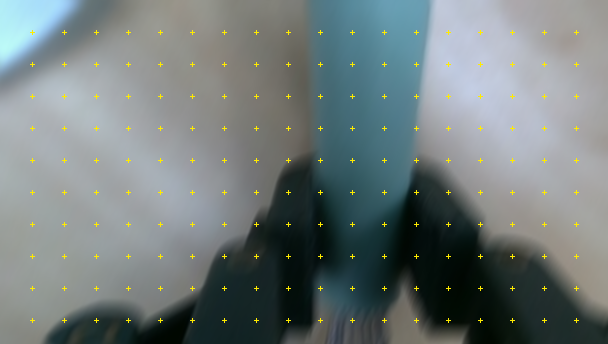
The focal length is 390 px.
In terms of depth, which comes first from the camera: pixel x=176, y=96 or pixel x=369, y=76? Pixel x=369, y=76
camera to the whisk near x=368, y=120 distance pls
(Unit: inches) 2.7 inches
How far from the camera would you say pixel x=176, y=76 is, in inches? 3.9 inches
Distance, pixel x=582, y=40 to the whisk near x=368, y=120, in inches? 2.5 inches
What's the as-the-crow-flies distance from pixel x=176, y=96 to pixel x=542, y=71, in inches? 3.5 inches
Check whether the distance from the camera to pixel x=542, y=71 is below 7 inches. Yes
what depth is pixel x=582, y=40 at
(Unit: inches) 3.5 inches
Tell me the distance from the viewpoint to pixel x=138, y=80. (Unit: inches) 3.9 inches
